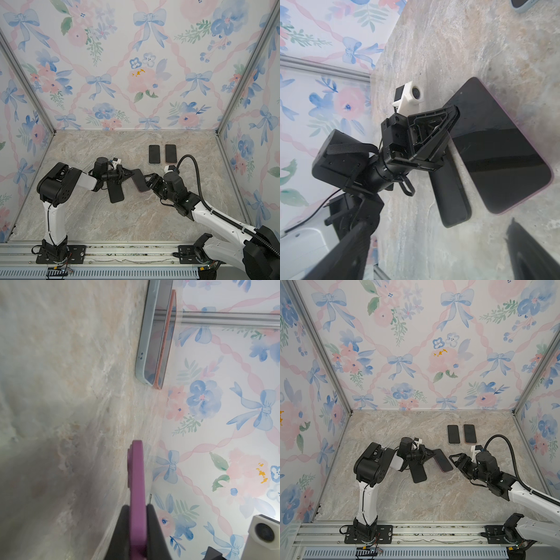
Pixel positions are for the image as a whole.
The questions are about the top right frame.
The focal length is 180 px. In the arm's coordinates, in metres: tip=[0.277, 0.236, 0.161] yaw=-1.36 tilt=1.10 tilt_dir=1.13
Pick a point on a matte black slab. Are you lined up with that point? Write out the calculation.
Matte black slab: at (451, 192)
Where the gripper would land if lowered vertically: (559, 195)
Offset right in the image ≈ -0.166 m
Offset up in the image ≈ -0.025 m
Image right, in the arm's axes = (cos(yaw), sin(yaw)) = (cos(-1.36), sin(-1.36)) = (0.209, -0.978)
Image up, in the arm's axes = (-sin(yaw), cos(yaw)) = (0.978, 0.209)
Move = offset right × image right + offset up × image up = -0.166 × (0.209, -0.978) + (-0.025) × (0.978, 0.209) = (-0.059, 0.157) m
Goal = tip + move = (0.277, 0.236) + (-0.059, 0.157) = (0.218, 0.393) m
Length of the move = √((-0.059)² + 0.157²) = 0.168 m
Lined up (within 0.02 m)? 0.168 ≥ 0.02, so no
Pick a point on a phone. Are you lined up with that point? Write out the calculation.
Phone: at (499, 151)
Where the gripper would land if lowered vertically: (559, 195)
Offset right in the image ≈ -0.039 m
Offset up in the image ≈ 0.041 m
Image right, in the arm's axes = (cos(yaw), sin(yaw)) = (cos(-1.36), sin(-1.36)) = (0.209, -0.978)
Image up, in the arm's axes = (-sin(yaw), cos(yaw)) = (0.978, 0.209)
Move = offset right × image right + offset up × image up = -0.039 × (0.209, -0.978) + 0.041 × (0.978, 0.209) = (0.032, 0.047) m
Goal = tip + move = (0.277, 0.236) + (0.032, 0.047) = (0.309, 0.283) m
Length of the move = √(0.032² + 0.047²) = 0.057 m
Lined up (within 0.02 m)? 0.057 ≥ 0.02, so no
